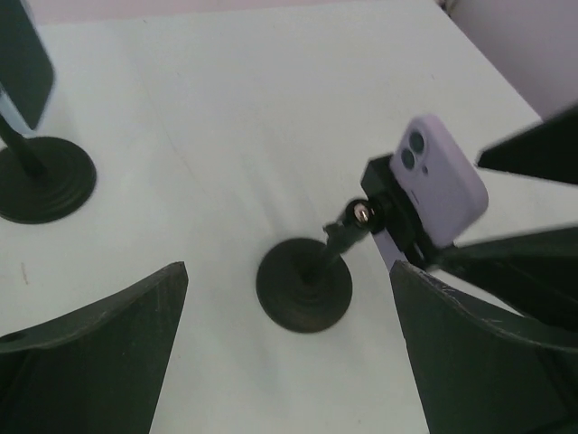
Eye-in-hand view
measured depth of pixel 202,197:
43.7 centimetres
pixel 223,212 depth estimate:
43.4 centimetres
distance camera to pixel 120,374:
9.6 centimetres
pixel 191,268 depth value:
39.3 centimetres
